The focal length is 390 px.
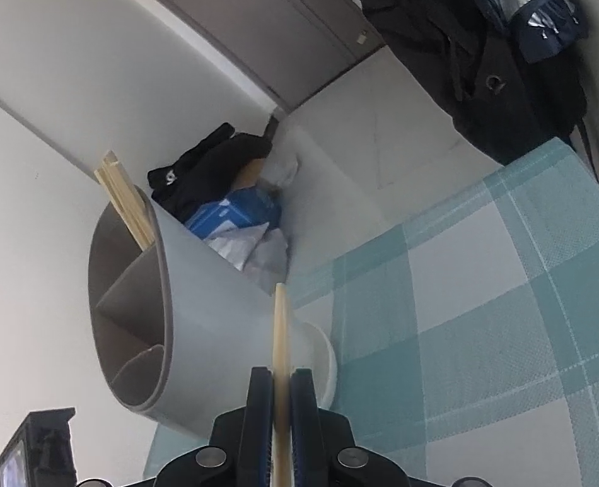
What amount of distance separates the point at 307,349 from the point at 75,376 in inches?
39.33

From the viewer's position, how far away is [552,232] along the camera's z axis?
0.19m

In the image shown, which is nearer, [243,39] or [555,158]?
[555,158]

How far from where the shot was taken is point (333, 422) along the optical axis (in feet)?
0.30

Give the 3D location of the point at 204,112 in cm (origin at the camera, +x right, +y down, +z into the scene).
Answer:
(-50.6, -71.9, 199.0)

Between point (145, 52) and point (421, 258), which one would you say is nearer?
point (421, 258)

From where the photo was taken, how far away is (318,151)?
1731 mm

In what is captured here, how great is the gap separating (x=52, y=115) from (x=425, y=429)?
1593mm

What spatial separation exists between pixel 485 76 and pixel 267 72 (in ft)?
7.58

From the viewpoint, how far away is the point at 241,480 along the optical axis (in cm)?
6.8

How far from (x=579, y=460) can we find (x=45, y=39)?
2055 mm

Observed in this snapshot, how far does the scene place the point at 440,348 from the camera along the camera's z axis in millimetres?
207

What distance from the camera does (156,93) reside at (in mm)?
1762

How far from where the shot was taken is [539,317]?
6.68 inches

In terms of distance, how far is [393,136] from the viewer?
1.34 meters

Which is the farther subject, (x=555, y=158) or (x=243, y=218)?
(x=243, y=218)

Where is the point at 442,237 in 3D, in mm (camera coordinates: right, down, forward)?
(101, -5, 260)

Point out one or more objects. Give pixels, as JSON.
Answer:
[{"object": "single wooden chopstick", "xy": [283, 339]}]
